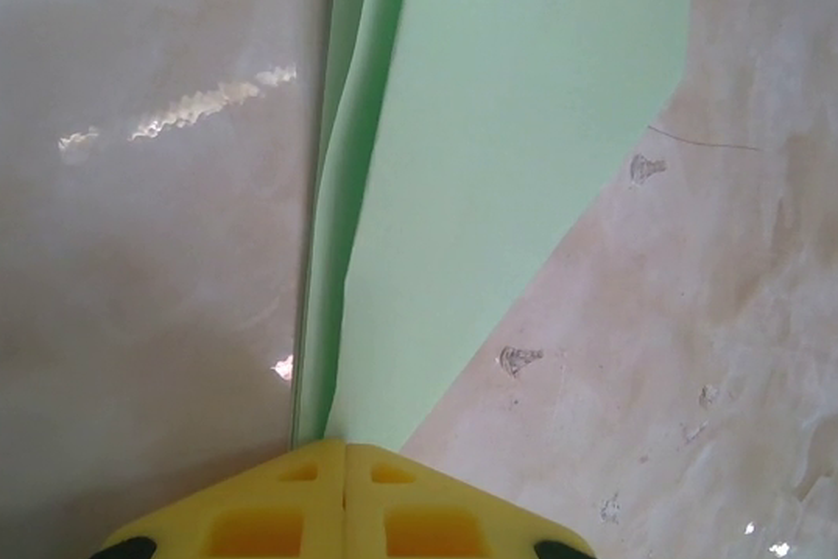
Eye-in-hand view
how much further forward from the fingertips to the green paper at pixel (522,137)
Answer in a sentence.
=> In the gripper's forward direction, the gap from the tips to the green paper at pixel (522,137) measures 3.8 centimetres.
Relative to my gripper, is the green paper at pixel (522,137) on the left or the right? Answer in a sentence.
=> The side of the gripper that the green paper at pixel (522,137) is on is the right.
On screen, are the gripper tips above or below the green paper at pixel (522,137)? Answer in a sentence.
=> In the photo, the gripper tips are below the green paper at pixel (522,137).
